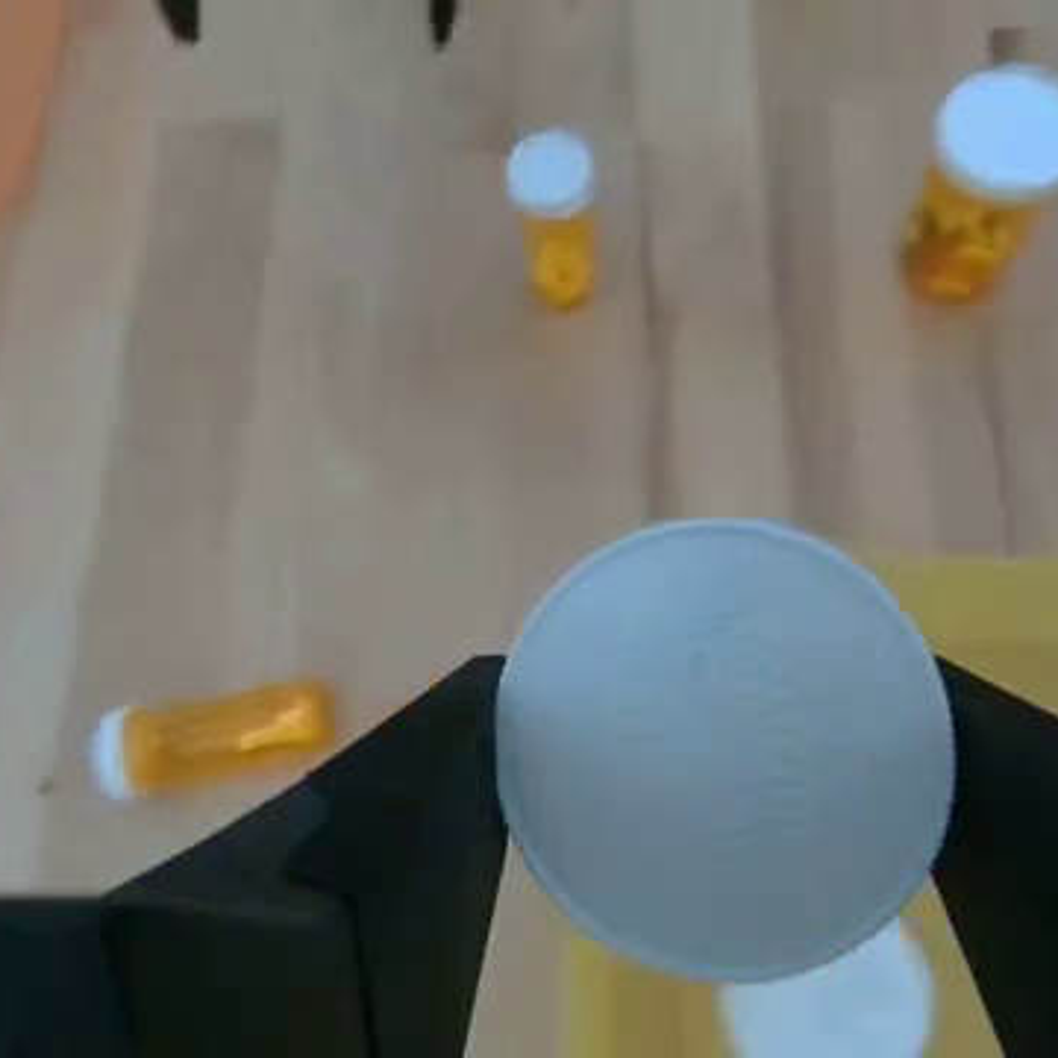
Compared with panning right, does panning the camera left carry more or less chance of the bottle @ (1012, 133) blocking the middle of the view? less
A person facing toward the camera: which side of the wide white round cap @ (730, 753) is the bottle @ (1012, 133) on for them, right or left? left
